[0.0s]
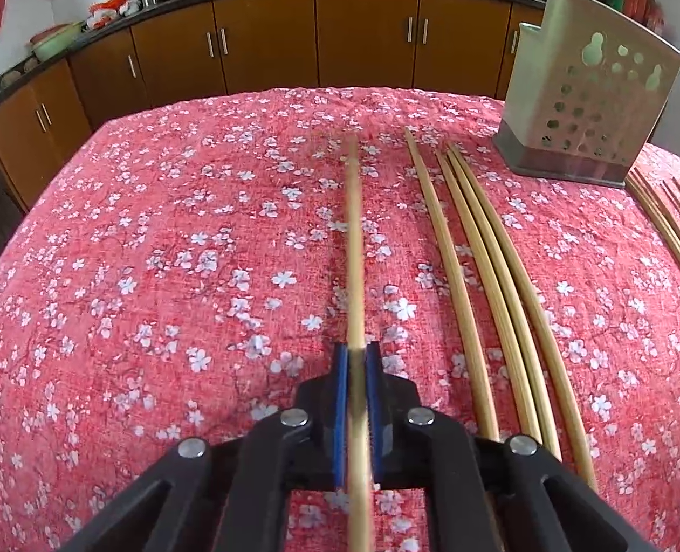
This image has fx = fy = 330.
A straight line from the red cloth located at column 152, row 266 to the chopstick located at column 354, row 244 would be 11.1 centimetres long.
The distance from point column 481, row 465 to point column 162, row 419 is 11.8 centimetres.
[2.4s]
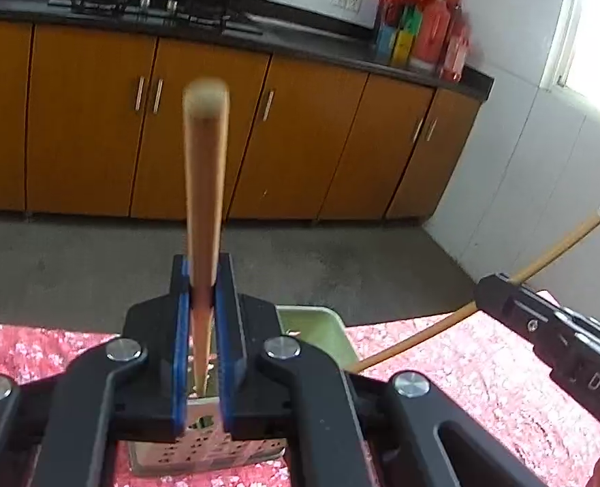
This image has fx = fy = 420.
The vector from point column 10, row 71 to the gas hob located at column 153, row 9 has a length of 49.9 centimetres.
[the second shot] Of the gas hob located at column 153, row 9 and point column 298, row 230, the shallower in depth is the gas hob located at column 153, row 9.
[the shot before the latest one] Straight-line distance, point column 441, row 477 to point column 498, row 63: 147.3 centimetres.
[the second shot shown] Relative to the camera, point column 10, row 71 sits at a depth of 90.5 centimetres.
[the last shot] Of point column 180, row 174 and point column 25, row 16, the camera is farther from point column 180, row 174.
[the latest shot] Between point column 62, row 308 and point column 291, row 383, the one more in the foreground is point column 291, row 383.
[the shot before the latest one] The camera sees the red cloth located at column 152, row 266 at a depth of 16.2 centimetres.
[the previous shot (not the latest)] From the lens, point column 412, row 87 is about 116.4 centimetres away.
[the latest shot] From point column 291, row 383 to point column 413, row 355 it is 46.2 centimetres.
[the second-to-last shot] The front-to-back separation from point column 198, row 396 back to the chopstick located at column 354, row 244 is 4.2 centimetres.
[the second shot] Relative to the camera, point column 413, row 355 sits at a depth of 50.0 centimetres.
